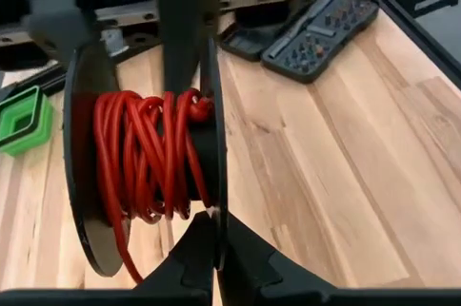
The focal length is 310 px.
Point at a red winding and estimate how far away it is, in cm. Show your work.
Position in the image: (142, 157)
Edge pixels: (99, 188), (204, 184)
Span in pixels = √((204 − 99)² + (188 − 184)²) = 105 px
Real span ≈ 3.3 cm
Depth = focal length × real span ÷ span in pixels = 310 × 3.3 ÷ 105 = 9.7 cm
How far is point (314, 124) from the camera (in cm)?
39.4
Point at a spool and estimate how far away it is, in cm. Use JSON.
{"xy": [81, 84], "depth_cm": 9.4}
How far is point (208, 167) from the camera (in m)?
0.096
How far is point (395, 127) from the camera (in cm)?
35.2
